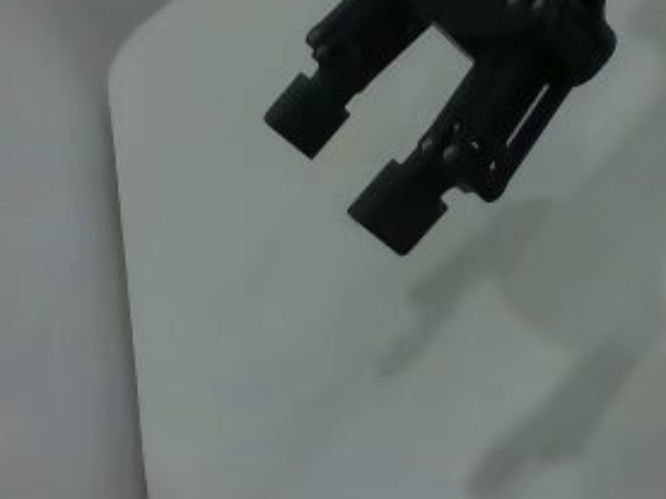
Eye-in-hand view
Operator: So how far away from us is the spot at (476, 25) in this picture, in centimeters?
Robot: 33.4
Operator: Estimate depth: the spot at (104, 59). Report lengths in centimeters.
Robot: 76.3
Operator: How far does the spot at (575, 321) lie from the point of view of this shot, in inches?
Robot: 17.2
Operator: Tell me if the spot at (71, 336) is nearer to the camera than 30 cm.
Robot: no
